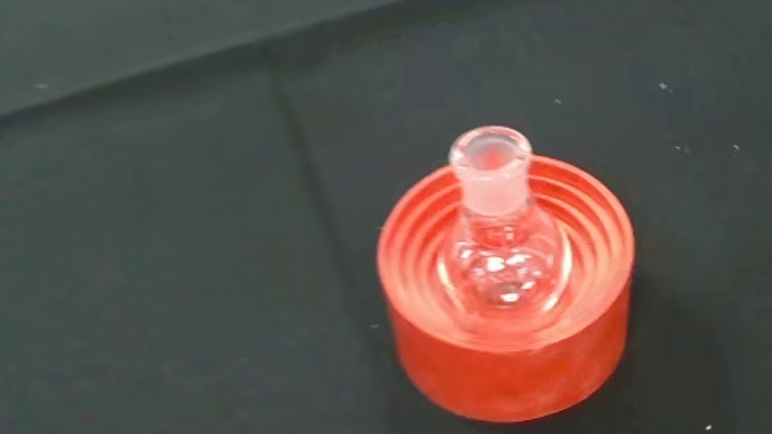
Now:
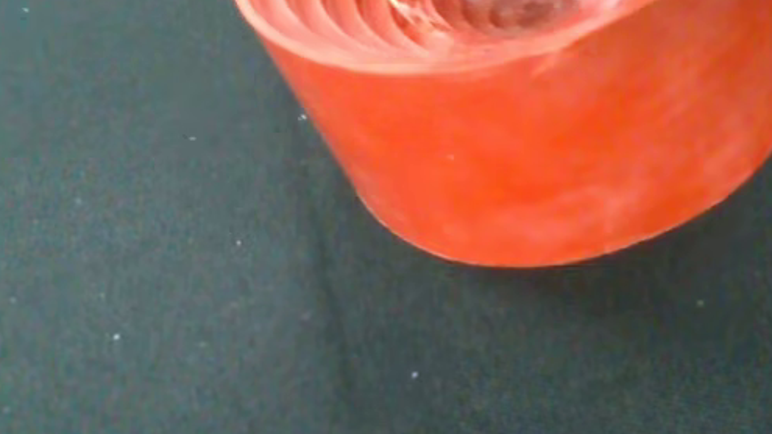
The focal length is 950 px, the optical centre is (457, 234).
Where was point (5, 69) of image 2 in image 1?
[168, 264]
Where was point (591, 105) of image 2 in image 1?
[545, 365]
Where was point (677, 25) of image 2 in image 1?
[582, 339]
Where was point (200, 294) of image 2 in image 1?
[325, 421]
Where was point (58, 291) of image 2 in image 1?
[238, 412]
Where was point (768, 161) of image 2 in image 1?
[606, 380]
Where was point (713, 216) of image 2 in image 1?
[582, 404]
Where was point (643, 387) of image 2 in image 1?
out of view
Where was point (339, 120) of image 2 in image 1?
[430, 355]
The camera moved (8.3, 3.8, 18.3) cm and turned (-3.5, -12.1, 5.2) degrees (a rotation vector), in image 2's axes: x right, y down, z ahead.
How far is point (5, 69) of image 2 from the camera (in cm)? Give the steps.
Same point in image 1: (168, 264)
Lens distortion: small
Without the rotation = (168, 264) rotated by (3.5, 12.1, -5.2) degrees = (378, 222)
Parallax in x = 378 - 5 = 373 px
Pixels from centre = 378 - 457 = -79 px
Depth = (focal length * move right - pixels from centre * move ahead) / parallax = (950 * 8.3 - (-79) * 18.3) / 373 = (7885 - (-1445.7)) / 373 = 9330.7 / 373 = 25.0 cm
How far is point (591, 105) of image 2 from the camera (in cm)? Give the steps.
Same point in image 1: (545, 365)
Lens distortion: small
Without the rotation = (545, 365) rotated by (3.5, 12.1, -5.2) degrees = (763, 292)
Parallax in y = 292 - 105 = 187 px
Pixels from centre = 292 - 234 = 58 px
Depth = (focal length * move down - pixels from centre * move ahead) / parallax = (950 * 3.8 - 58 * 18.3) / 187 = (3610 - 1061.4) / 187 = 2548.6 / 187 = 13.6 cm
